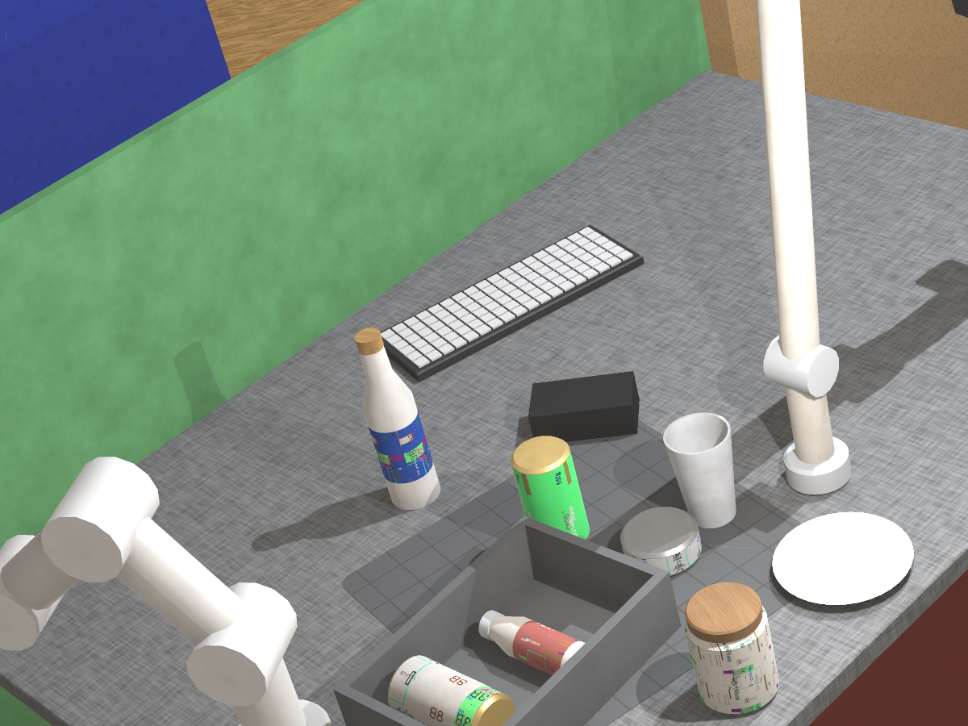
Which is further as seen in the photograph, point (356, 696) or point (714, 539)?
point (714, 539)

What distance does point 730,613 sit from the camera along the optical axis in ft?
6.157

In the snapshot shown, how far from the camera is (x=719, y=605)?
1889 mm

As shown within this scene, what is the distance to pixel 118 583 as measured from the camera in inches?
91.23

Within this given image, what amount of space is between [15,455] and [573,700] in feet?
2.730

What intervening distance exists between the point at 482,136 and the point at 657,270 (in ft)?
1.132

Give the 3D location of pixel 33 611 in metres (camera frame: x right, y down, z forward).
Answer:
(-0.459, 0.253, 1.995)

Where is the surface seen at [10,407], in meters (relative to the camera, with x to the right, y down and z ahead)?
(-0.571, 0.054, 2.363)

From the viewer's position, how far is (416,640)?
2.027m

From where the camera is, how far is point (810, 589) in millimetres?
2027

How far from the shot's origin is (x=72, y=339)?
239.7 centimetres

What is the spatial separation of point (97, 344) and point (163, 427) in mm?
163

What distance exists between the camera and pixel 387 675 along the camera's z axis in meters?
2.006

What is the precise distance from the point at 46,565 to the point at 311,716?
0.313m

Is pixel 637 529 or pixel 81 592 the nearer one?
pixel 637 529

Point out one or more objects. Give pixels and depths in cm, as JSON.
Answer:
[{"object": "box", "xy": [585, 407], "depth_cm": 232.1}, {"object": "plate", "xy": [843, 558], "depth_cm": 206.3}]

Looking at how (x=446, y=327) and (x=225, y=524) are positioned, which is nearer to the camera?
(x=225, y=524)

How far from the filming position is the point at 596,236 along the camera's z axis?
2.693 m
